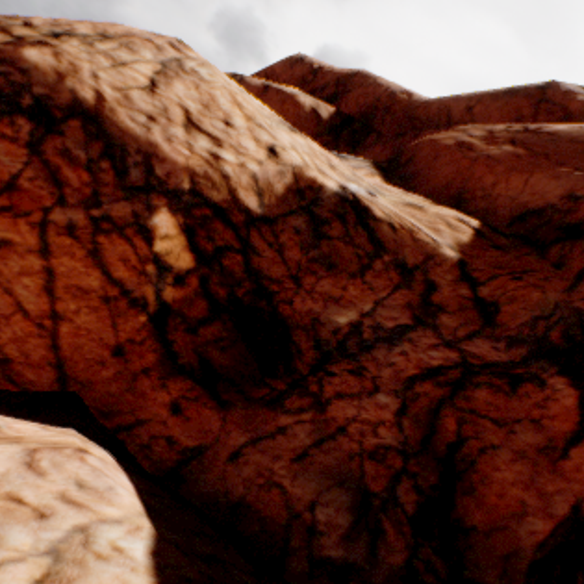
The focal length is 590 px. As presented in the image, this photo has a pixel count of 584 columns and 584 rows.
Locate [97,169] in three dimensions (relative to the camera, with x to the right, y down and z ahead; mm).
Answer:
(-2798, -1721, 8799)

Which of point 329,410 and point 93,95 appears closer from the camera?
point 329,410

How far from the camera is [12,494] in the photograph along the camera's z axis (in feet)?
17.5

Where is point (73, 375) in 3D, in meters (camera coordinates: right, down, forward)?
(-3.12, 1.22, 8.41)

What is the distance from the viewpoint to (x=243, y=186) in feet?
31.1

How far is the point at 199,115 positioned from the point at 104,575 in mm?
7504

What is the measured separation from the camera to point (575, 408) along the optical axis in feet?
26.8

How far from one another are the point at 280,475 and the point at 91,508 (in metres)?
3.01

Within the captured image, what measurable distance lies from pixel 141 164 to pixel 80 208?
1.11 meters

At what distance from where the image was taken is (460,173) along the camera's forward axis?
14939 millimetres

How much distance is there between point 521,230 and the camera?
11630 millimetres

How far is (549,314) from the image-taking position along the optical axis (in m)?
9.01

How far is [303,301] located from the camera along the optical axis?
30.2 ft

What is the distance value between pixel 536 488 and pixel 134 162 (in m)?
7.34

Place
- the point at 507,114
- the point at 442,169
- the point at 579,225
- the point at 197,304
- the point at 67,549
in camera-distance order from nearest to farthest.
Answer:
the point at 67,549, the point at 197,304, the point at 579,225, the point at 442,169, the point at 507,114

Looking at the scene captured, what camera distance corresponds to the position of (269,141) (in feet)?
34.0

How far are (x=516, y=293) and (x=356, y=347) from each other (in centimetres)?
271

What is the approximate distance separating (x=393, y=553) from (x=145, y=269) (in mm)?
5130

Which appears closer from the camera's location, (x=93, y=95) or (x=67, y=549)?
(x=67, y=549)

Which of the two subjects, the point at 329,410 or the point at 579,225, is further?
the point at 579,225

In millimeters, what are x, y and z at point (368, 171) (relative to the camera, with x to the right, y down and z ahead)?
(1946, -2995, 15476)

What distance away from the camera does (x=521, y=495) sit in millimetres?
7803

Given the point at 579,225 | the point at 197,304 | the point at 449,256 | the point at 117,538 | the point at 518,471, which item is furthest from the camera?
the point at 579,225
